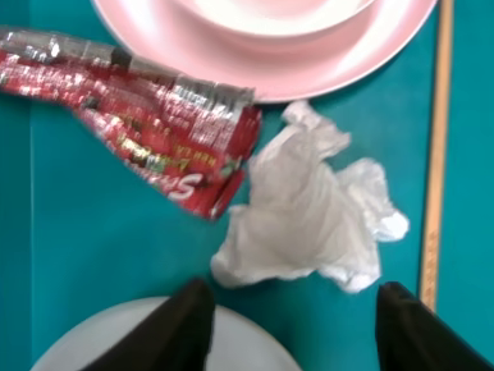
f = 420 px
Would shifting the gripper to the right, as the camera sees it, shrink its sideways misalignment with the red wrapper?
no
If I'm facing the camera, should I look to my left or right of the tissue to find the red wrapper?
right
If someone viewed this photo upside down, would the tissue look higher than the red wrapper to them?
yes
